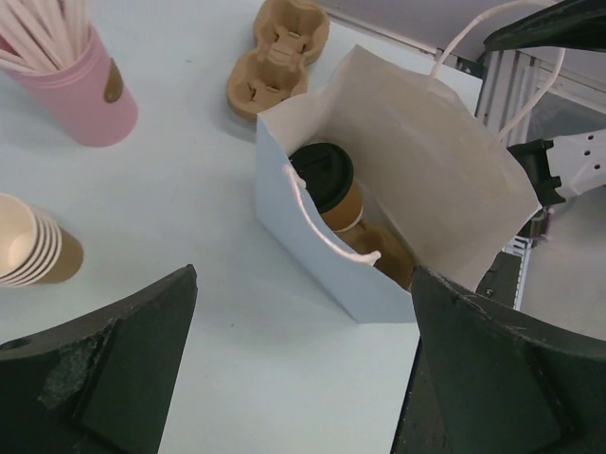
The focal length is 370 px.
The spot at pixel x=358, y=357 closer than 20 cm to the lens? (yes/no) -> no
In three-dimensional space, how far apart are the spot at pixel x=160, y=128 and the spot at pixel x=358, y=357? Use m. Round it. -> approximately 0.43 m
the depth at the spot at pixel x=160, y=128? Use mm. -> approximately 544 mm
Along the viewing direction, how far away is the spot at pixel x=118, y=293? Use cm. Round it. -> approximately 48 cm
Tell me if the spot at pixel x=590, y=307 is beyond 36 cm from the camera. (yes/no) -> yes
